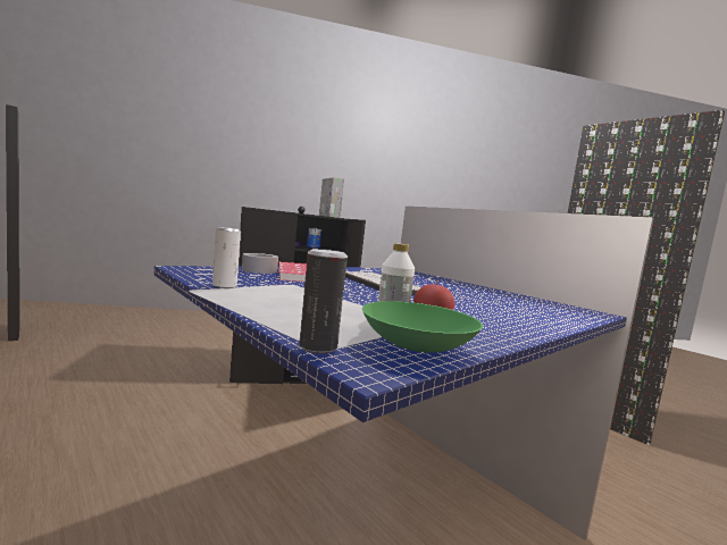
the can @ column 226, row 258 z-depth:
81 cm.
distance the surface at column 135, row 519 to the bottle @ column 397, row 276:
103 cm.
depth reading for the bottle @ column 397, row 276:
70 cm.
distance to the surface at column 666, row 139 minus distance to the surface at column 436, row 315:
105 cm.
